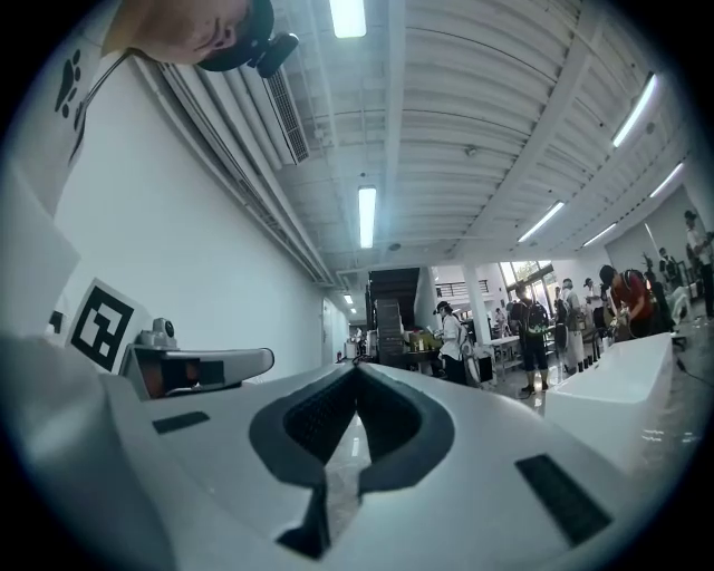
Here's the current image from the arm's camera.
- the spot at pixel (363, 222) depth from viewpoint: 2.00 m
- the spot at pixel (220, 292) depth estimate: 1.29 m
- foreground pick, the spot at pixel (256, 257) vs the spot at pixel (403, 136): the spot at pixel (403, 136)
